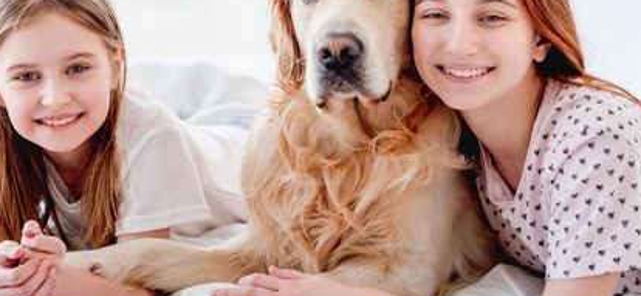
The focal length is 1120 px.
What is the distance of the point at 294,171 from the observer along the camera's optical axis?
1725mm

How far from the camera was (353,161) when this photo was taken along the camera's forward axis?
5.58ft

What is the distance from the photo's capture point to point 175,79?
110 inches

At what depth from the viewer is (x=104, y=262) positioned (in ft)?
5.48

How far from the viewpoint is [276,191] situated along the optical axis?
1755mm

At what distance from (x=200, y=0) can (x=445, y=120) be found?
8.74 feet

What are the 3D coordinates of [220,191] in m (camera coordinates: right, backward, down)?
(-0.18, -2.04, 0.08)

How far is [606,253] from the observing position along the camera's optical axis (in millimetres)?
1416

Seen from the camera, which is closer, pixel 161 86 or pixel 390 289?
pixel 390 289

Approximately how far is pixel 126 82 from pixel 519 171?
2.24 ft

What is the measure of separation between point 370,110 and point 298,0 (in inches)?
7.8

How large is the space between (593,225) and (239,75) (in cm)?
148

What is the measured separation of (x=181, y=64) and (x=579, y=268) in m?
1.66

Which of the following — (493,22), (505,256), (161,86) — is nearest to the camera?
(493,22)

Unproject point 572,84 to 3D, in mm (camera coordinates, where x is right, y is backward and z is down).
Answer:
(360, -1608, -91)

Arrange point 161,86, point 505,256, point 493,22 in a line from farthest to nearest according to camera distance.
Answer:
point 161,86, point 505,256, point 493,22

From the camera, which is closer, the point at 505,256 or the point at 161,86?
the point at 505,256

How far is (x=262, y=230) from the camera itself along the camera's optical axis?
1.80m

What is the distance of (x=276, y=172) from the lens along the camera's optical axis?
1.76 meters

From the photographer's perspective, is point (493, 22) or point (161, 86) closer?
point (493, 22)

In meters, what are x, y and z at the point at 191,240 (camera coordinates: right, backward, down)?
(-0.23, -1.96, 0.16)

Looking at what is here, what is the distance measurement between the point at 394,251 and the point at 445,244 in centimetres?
9

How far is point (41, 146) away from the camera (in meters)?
1.81
